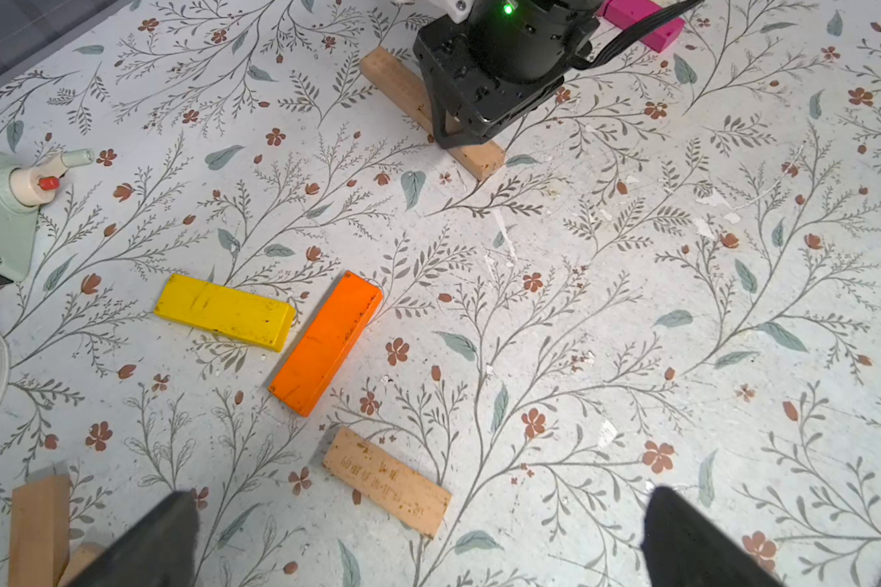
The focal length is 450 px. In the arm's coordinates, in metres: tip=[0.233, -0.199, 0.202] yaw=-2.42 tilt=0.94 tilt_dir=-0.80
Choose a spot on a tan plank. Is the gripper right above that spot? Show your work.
Tan plank: at (392, 484)
Where the gripper would land: (436, 502)
Gap right in the image ≈ -0.025 m
Gap up in the image ≈ 0.008 m
Image right, in the arm's axes = (cos(yaw), sin(yaw)) = (cos(-2.42), sin(-2.42)) = (-0.751, -0.661)
Image up, in the arm's axes = (-sin(yaw), cos(yaw)) = (0.661, -0.751)
Move = gap right × image right + gap up × image up = -0.025 × (-0.751, -0.661) + 0.008 × (0.661, -0.751) = (0.024, 0.011) m
New position = tip + move = (0.233, -0.199) + (0.024, 0.011) = (0.257, -0.188) m
Distance to move = √(0.024² + 0.011²) = 0.026 m
Lined up (within 0.02 m)? 0.026 ≥ 0.02, so no
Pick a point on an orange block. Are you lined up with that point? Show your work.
Orange block: at (334, 330)
Where the gripper would land: (436, 502)
Gap right in the image ≈ -0.065 m
Gap up in the image ≈ 0.092 m
Image right, in the arm's axes = (cos(yaw), sin(yaw)) = (cos(-2.42), sin(-2.42)) = (-0.751, -0.661)
Image up, in the arm's axes = (-sin(yaw), cos(yaw)) = (0.661, -0.751)
Move = gap right × image right + gap up × image up = -0.065 × (-0.751, -0.661) + 0.092 × (0.661, -0.751) = (0.110, -0.026) m
New position = tip + move = (0.233, -0.199) + (0.110, -0.026) = (0.343, -0.225) m
Distance to move = √(0.110² + (-0.026)²) = 0.113 m
Lined up (within 0.02 m)? 0.113 ≥ 0.02, so no
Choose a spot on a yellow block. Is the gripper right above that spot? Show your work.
Yellow block: at (195, 302)
Where the gripper would land: (436, 502)
Gap right in the image ≈ -0.160 m
Gap up in the image ≈ 0.112 m
Image right, in the arm's axes = (cos(yaw), sin(yaw)) = (cos(-2.42), sin(-2.42)) = (-0.751, -0.661)
Image up, in the arm's axes = (-sin(yaw), cos(yaw)) = (0.661, -0.751)
Move = gap right × image right + gap up × image up = -0.160 × (-0.751, -0.661) + 0.112 × (0.661, -0.751) = (0.194, 0.022) m
New position = tip + move = (0.233, -0.199) + (0.194, 0.022) = (0.427, -0.177) m
Distance to move = √(0.194² + 0.022²) = 0.195 m
Lined up (within 0.02 m)? 0.195 ≥ 0.02, so no
